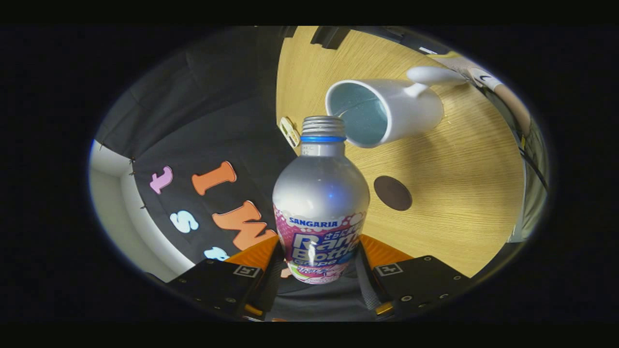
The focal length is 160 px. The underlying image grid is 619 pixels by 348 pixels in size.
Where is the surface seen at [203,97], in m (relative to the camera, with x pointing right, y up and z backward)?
(-0.533, 0.461, -0.527)

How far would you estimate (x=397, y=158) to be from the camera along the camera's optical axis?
0.18 m

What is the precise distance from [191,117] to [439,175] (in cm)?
93.1

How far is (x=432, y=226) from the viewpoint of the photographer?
168mm

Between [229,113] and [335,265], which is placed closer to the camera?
[335,265]

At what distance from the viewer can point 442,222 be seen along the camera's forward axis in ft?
0.48

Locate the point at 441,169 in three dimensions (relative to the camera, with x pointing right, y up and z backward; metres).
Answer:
(0.135, 0.013, -0.126)

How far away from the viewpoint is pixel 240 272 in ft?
0.22

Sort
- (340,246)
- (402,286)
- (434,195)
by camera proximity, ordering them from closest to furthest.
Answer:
(402,286), (340,246), (434,195)

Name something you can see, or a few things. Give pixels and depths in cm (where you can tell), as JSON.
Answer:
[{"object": "silver aluminium bottle", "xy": [320, 203], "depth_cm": 7.9}, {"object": "dark round coaster", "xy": [392, 193], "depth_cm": 22.3}, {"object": "white cup", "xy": [387, 112]}, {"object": "wooden table", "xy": [464, 183]}]

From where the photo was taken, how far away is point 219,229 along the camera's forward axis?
670 mm

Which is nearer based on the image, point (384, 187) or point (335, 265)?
point (335, 265)

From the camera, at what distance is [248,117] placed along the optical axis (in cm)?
65.4

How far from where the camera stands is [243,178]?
2.249ft

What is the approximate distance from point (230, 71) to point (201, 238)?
981 mm

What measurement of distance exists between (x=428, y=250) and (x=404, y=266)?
207 millimetres

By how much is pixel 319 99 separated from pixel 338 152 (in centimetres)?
22.7

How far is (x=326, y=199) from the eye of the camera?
0.08m
